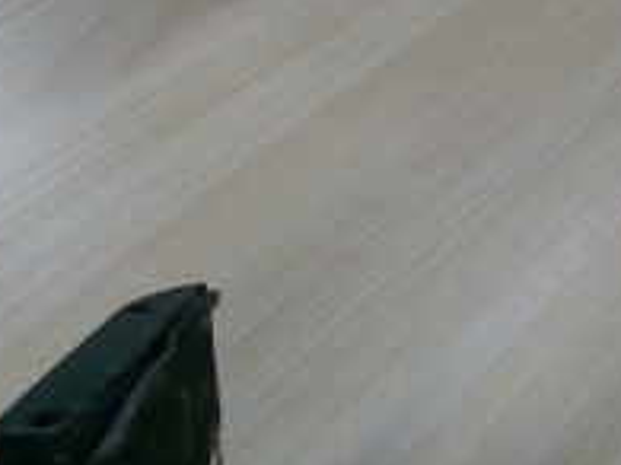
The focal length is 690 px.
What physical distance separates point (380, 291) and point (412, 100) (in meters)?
0.06

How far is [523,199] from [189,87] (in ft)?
0.31

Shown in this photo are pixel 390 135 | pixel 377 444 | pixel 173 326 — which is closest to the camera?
pixel 173 326

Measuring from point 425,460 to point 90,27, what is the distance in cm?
16.2

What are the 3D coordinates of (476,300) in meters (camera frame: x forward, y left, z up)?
(0.142, -0.035, -0.014)

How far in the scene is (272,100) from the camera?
0.615 ft

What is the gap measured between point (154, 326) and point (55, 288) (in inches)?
3.39

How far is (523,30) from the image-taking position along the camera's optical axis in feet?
0.62

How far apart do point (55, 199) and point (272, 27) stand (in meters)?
0.08

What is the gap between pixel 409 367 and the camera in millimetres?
136

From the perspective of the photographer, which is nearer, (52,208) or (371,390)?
(371,390)

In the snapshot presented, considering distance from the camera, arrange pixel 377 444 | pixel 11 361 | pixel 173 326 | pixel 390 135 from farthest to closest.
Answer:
pixel 390 135, pixel 11 361, pixel 377 444, pixel 173 326

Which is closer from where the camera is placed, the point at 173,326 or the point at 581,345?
the point at 173,326

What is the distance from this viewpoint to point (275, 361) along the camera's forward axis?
14.2 centimetres

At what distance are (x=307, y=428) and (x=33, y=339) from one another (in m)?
0.06

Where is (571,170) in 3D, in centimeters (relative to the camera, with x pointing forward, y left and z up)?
(15.7, -6.2, 1.5)

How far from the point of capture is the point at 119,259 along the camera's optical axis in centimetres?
16.5

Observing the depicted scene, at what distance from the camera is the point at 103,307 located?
15.8cm

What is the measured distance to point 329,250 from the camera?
0.512ft

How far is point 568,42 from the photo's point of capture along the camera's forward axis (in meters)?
0.18

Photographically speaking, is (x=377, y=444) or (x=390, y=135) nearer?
(x=377, y=444)

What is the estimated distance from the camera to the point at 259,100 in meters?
0.19

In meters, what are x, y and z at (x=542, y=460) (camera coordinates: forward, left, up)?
(0.120, -0.043, -0.042)
